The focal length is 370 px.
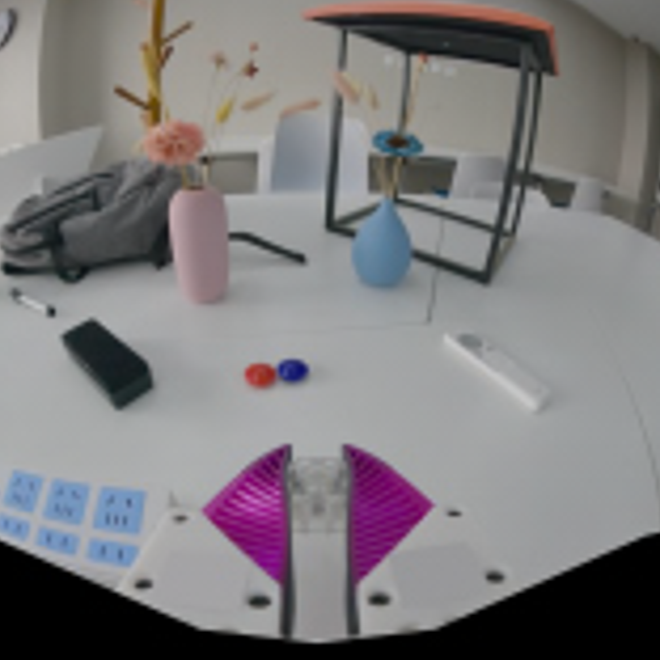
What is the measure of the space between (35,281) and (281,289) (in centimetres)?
46.7

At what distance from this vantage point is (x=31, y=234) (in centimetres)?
47.3

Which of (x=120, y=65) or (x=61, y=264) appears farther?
(x=120, y=65)

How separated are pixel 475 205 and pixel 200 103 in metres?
2.079

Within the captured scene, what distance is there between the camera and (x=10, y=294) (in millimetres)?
451

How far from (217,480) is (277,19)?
272.0 cm

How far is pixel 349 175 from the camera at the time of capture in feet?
4.922

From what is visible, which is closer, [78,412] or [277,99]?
[78,412]

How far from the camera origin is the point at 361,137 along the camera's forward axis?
1.425m

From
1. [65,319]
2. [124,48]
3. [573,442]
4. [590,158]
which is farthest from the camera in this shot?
[590,158]

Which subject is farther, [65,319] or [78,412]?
[65,319]

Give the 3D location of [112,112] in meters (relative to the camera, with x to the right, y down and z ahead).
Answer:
(-1.561, -1.542, 1.959)

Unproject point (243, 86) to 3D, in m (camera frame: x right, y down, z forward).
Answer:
(-0.585, -1.657, 2.085)

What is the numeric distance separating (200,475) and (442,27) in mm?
677

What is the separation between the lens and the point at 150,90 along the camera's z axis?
0.850 metres

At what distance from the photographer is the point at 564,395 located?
1.196 feet

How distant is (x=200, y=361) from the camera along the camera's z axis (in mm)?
388

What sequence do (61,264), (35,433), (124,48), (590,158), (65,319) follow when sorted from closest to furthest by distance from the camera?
1. (35,433)
2. (65,319)
3. (61,264)
4. (124,48)
5. (590,158)

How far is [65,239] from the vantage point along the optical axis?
1.585 feet

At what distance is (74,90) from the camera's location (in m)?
1.753

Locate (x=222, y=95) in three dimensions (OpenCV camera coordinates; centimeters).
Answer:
(-73.7, -161.0, 209.9)

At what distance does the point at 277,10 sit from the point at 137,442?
2.713 metres

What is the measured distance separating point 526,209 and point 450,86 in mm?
1803
